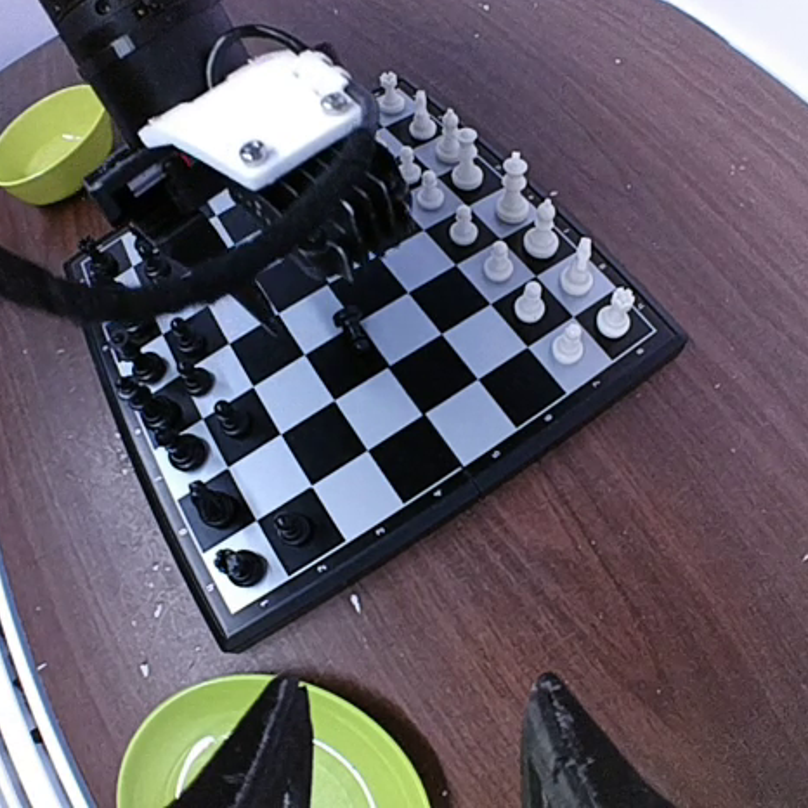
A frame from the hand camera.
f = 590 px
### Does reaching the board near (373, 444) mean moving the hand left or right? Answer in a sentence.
Aligning the TCP with the board near (373, 444) requires a shift to the left.

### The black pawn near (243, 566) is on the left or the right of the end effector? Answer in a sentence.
Compared with the jaws, the black pawn near (243, 566) is off to the left.

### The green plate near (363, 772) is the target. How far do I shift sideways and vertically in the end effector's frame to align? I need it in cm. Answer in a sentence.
To line the gripper up with the green plate near (363, 772) in its own frame, it should move 2.0cm to the left and 16.1cm down.

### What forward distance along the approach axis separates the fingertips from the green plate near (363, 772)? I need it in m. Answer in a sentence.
The axial distance from the jaws to the green plate near (363, 772) is 0.075m.

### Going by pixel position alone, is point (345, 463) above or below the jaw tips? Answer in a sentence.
Point (345, 463) appears above the jaw tips in the frame.

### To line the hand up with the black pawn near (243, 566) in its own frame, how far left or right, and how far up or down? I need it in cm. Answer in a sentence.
To center the black pawn near (243, 566) on the tool axis, the gripper moves 7.5cm to the left and 8.8cm down.

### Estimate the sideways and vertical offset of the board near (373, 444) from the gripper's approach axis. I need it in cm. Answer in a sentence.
The sideways and vertical offset from the gripper's axis to the board near (373, 444) is 1.7cm to the left and 5.0cm down.

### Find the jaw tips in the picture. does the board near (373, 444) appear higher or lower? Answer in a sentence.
The board near (373, 444) is higher in the picture.

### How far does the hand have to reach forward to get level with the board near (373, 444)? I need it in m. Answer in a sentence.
The forward distance from the fingertips along the gripper's pointing direction to the board near (373, 444) is 0.184m.

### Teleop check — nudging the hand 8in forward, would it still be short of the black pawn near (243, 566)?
no

